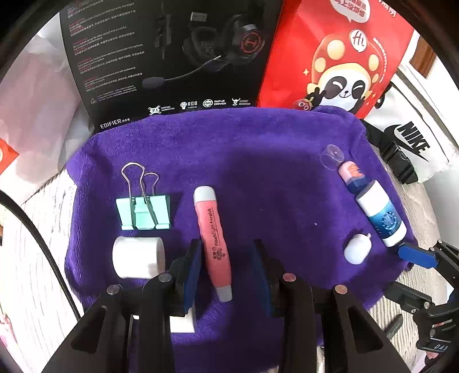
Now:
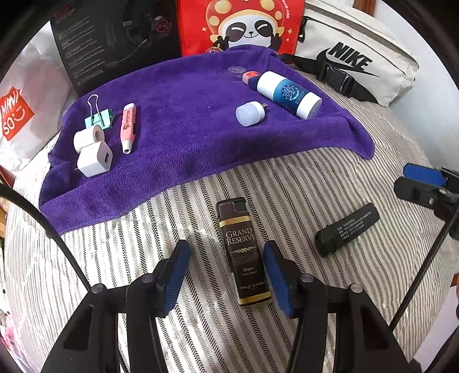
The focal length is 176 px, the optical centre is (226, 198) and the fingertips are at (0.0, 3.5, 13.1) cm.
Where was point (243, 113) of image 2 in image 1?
[355, 254]
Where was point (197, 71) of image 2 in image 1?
[285, 134]
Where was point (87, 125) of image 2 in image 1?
[122, 215]
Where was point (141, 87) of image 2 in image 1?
[206, 142]
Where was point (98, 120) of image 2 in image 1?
[145, 211]
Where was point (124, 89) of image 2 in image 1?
[179, 141]
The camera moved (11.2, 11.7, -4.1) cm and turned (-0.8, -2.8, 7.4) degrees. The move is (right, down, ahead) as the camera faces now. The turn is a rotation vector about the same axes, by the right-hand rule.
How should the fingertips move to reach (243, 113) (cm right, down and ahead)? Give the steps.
In image 1: (355, 254)
Lens distortion: too large to triangulate
Estimated depth ≈ 15.8 cm
Right of the camera ≈ 1.7 cm
Down from the camera ≈ -8.4 cm
From the fingertips = (right, down, depth) - fingertips = (1.7, -8.4, 15.8) - (0.0, 3.5, 13.1) = (1.7, -11.9, 2.7) cm
Would the fingertips close on that exact spot? no
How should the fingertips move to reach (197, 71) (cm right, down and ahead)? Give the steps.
In image 1: (285, 134)
Lens distortion: too large to triangulate
Estimated depth ≈ 22.0 cm
Right of the camera ≈ -4.6 cm
Down from the camera ≈ -20.0 cm
From the fingertips = (right, down, depth) - fingertips = (-4.6, -20.0, 22.0) - (0.0, 3.5, 13.1) = (-4.6, -23.5, 8.9) cm
Would the fingertips close on that exact spot? no
